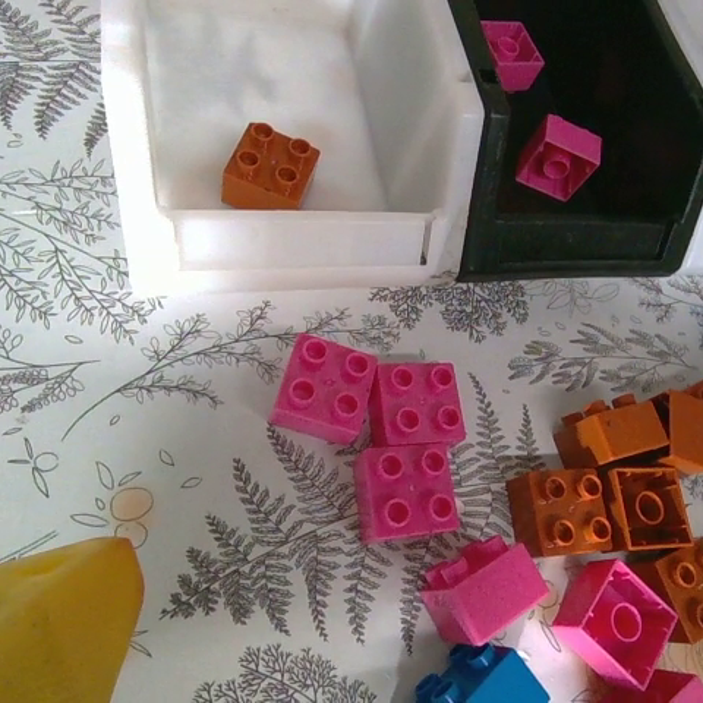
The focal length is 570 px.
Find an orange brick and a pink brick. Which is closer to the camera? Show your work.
Orange brick: at (271, 164), depth ≈ 23.3 cm
Pink brick: at (476, 593), depth ≈ 18.2 cm
Comparison: 18.2 < 23.3
Closer: pink brick
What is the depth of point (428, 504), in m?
0.196
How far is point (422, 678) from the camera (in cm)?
19.2
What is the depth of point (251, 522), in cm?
19.8
